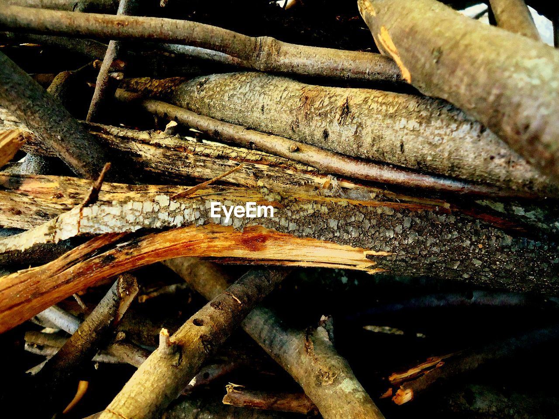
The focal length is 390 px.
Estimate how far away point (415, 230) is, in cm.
36.4
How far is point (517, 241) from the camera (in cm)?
35.8
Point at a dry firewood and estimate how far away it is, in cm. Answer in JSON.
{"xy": [357, 123], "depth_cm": 35.4}
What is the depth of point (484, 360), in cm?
44.3
